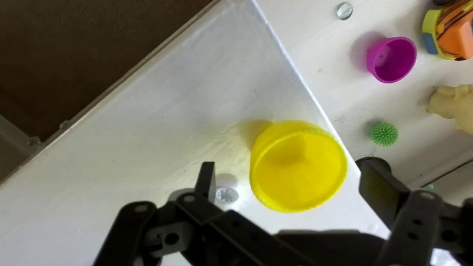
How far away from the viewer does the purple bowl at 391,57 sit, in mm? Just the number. 389
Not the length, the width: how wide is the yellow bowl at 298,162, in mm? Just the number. 54
